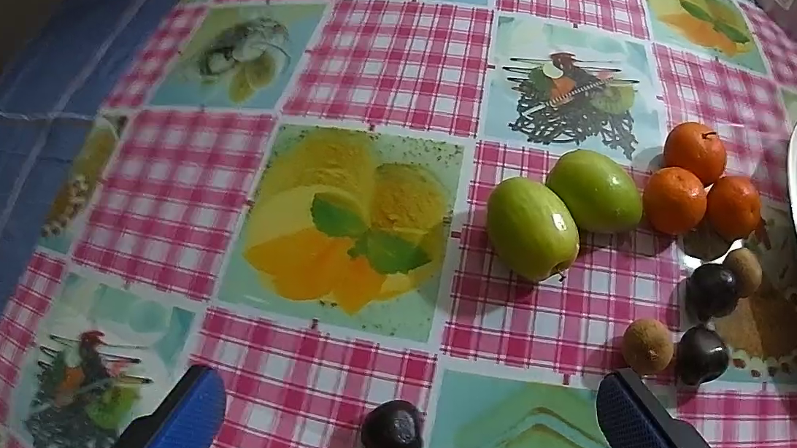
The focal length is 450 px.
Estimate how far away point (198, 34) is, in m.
0.32
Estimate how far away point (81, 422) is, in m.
0.19
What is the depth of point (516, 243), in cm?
19.5
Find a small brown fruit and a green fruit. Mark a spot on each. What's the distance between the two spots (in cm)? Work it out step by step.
Small brown fruit: at (649, 347), depth: about 17.7 cm
Green fruit: at (531, 228), depth: about 19.2 cm
Gap in the image plane: about 7.6 cm
Depth gap = 19.2 - 17.7 = 1.5 cm
Straight-line distance = sqrt(gap in the image plane^2 + depth gap^2) = sqrt(7.6^2 + 1.5^2) = 7.7 cm
